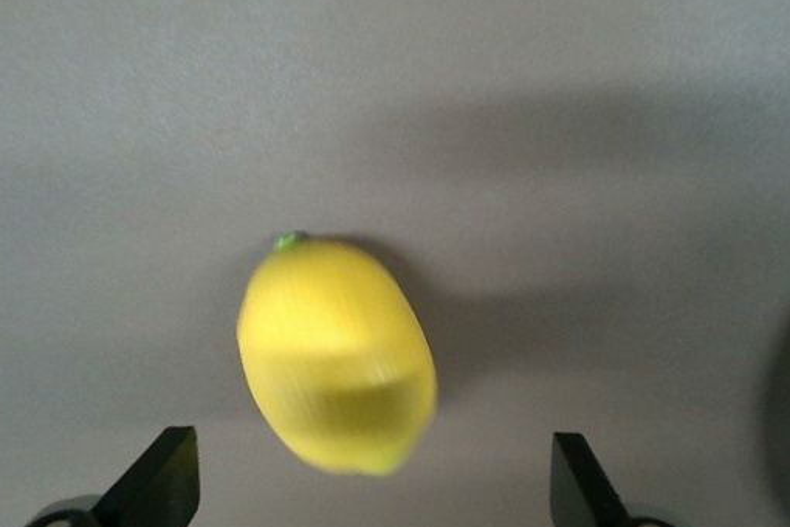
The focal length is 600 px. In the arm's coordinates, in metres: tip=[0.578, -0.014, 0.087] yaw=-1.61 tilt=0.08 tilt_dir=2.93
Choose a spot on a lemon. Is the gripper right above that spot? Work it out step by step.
Lemon: pixel (335, 351)
Spot straight below the gripper: (385, 396)
Gap right in the image ≈ -0.016 m
Gap up in the image ≈ 0.016 m
Image right, in the arm's axes = (cos(yaw), sin(yaw)) = (cos(-1.61), sin(-1.61)) = (-0.039, -0.999)
Image up, in the arm's axes = (-sin(yaw), cos(yaw)) = (0.999, -0.039)
Move = gap right × image right + gap up × image up = -0.016 × (-0.039, -0.999) + 0.016 × (0.999, -0.039) = (0.017, 0.015) m
Goal = tip + move = (0.578, -0.014) + (0.017, 0.015) = (0.595, 0.001) m
Length of the move = √(0.017² + 0.015²) = 0.023 m
Lined up (within 0.02 m)? 0.023 ≥ 0.02, so no
